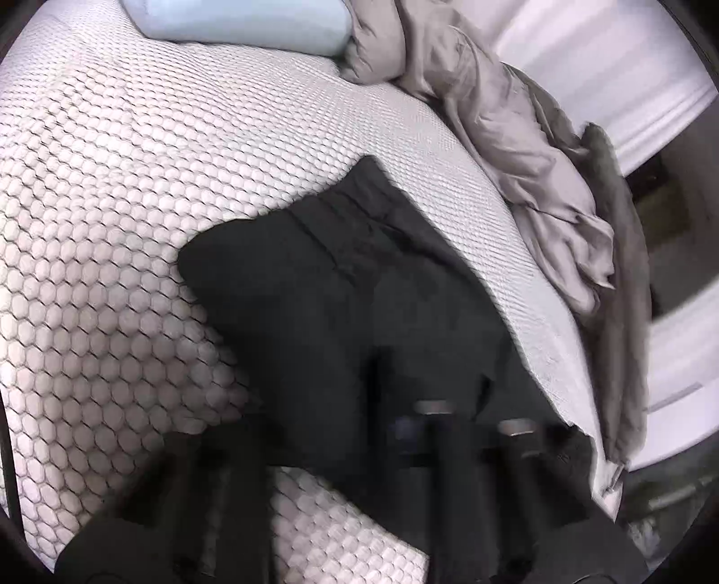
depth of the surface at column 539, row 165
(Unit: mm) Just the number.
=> 456
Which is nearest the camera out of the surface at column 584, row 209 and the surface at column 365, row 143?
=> surface at column 365, row 143
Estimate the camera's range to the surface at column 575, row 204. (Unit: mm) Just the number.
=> 453
